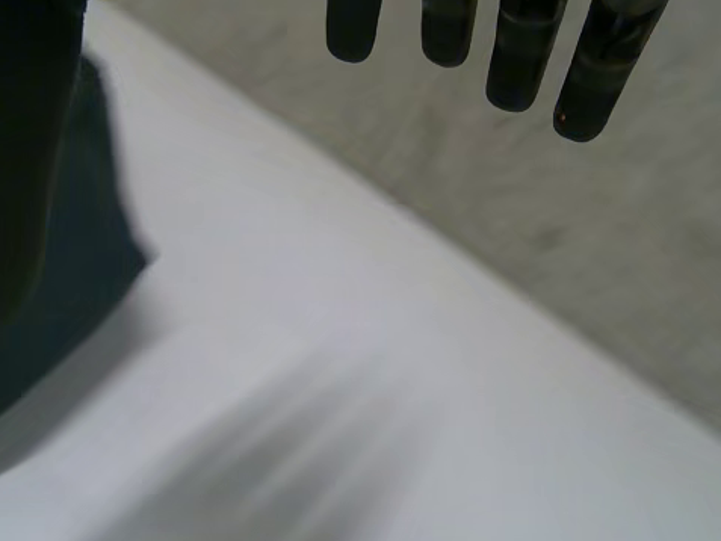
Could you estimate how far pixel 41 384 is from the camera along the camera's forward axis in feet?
0.941

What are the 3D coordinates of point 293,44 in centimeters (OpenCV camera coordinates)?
(-8.5, -28.8, 75.4)

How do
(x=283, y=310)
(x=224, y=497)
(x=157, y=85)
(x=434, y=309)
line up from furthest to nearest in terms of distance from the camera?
1. (x=157, y=85)
2. (x=434, y=309)
3. (x=283, y=310)
4. (x=224, y=497)

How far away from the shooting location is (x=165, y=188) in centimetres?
51.2

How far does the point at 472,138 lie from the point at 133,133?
0.367 meters

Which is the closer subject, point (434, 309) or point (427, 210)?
point (434, 309)

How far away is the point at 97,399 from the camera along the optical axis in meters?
0.296

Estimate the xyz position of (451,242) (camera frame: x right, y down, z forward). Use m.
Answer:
(0.108, -0.033, 0.722)

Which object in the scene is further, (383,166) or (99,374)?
(383,166)

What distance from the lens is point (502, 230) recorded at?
695 millimetres

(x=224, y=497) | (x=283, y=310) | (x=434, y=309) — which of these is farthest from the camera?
(x=434, y=309)

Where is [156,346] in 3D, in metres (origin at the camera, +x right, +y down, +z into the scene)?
(-0.121, 0.045, 0.346)

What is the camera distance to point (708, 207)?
0.599 meters

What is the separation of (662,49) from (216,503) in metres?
0.572

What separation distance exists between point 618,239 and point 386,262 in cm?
25.4

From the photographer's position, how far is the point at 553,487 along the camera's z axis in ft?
1.350

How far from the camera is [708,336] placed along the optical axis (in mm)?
626

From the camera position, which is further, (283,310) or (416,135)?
(416,135)

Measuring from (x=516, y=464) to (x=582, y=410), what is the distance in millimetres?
149

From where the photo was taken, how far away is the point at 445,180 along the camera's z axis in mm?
710

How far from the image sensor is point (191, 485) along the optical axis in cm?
28.0

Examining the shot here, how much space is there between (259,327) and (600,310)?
1.389ft

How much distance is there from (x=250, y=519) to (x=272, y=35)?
0.646m
